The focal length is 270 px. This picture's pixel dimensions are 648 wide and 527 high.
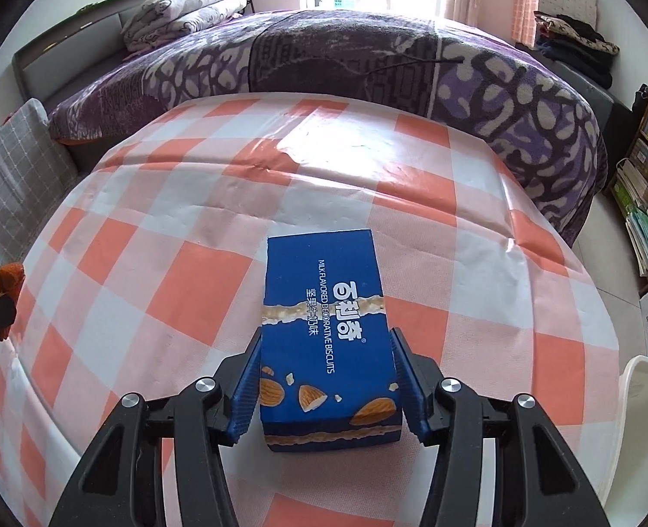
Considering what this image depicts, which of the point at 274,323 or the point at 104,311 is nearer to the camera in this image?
the point at 274,323

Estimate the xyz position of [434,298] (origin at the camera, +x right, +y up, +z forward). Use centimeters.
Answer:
(5.9, -1.8, 13.3)

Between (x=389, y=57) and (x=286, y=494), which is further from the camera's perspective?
(x=389, y=57)

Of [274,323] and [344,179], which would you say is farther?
[344,179]

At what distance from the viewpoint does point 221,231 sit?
6.43 inches

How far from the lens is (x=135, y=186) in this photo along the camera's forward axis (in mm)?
198

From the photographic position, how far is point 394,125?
0.234 metres

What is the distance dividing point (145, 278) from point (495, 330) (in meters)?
0.216

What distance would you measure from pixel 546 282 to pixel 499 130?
219 mm

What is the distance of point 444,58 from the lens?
23.1 cm

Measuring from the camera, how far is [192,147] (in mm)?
216

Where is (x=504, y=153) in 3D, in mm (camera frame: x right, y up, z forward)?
(227, 141, 260)

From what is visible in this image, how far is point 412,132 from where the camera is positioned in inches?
8.93

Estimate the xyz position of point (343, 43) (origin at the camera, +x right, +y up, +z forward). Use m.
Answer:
(0.023, 0.284, 0.257)

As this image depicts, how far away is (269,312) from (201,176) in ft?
0.460

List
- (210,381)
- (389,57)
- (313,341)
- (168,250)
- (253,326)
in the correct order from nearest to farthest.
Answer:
1. (210,381)
2. (313,341)
3. (253,326)
4. (168,250)
5. (389,57)

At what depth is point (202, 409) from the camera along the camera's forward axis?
64 mm

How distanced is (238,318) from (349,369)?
0.066 m

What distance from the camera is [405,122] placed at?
0.241 metres

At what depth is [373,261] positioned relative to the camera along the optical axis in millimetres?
126

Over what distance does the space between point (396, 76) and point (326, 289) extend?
0.295 metres

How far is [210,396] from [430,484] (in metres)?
0.103

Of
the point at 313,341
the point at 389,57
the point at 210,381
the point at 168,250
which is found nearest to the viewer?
the point at 210,381
